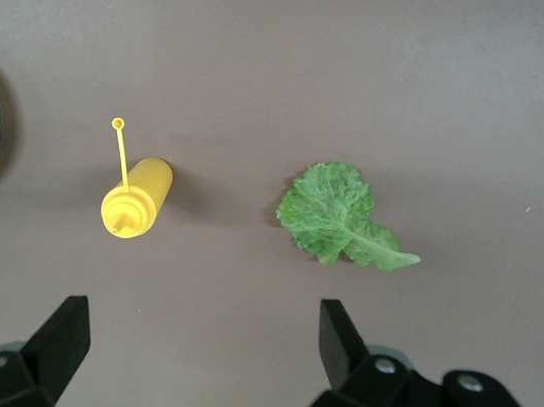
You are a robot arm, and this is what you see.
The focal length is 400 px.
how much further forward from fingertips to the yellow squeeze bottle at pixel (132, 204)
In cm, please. That'd be 16.8 centimeters.
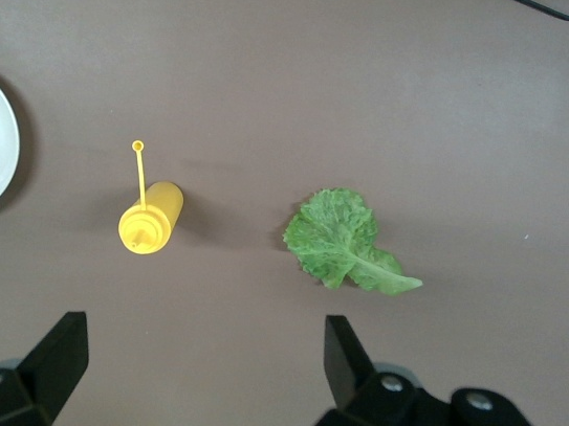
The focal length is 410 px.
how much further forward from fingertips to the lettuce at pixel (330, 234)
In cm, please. That'd be 32.7 centimeters.
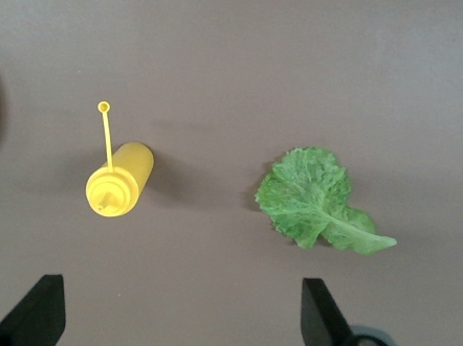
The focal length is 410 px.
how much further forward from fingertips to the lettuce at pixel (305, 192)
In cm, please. That'd be 32.0 centimeters.
